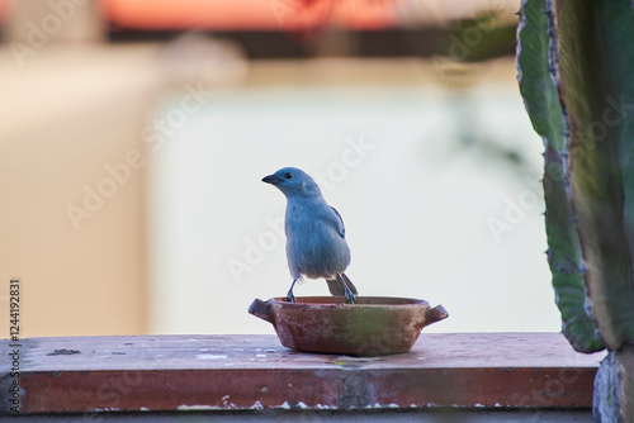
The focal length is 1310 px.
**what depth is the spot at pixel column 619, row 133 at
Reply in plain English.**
0.867 m from the camera.

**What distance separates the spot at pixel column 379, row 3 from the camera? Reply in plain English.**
Depth: 0.536 m.

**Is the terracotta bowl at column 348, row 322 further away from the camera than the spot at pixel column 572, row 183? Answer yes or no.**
Yes

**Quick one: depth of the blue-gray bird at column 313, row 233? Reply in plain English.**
1.152 m, roughly.

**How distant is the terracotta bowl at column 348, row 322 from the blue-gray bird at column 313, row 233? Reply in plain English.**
Best guess: 0.148 m.

